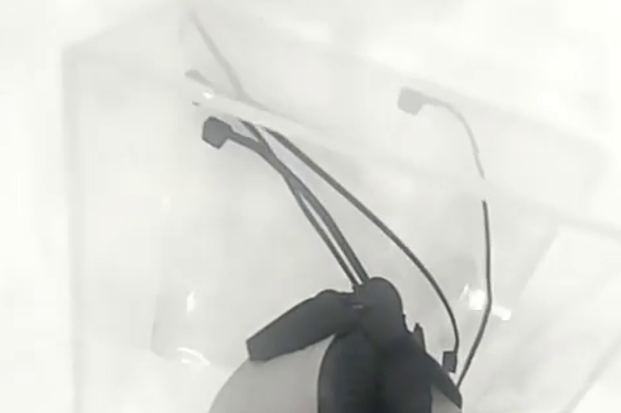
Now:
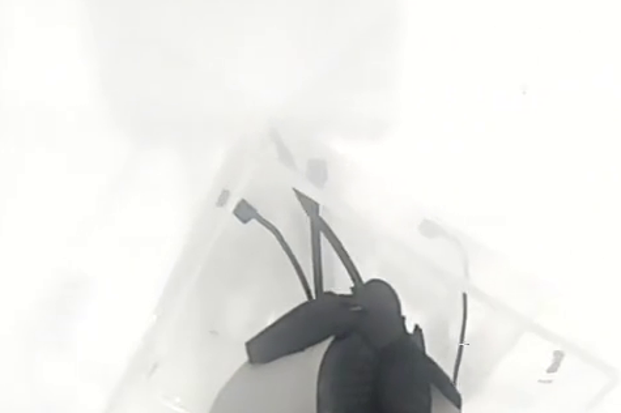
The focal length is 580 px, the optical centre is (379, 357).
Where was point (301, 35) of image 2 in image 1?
out of view
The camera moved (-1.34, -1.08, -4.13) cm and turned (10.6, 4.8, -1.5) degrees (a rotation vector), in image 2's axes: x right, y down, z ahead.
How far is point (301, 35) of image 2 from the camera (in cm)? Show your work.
Same point in image 1: out of view, so can't triangulate
Depth by eye ~ 13.0 cm
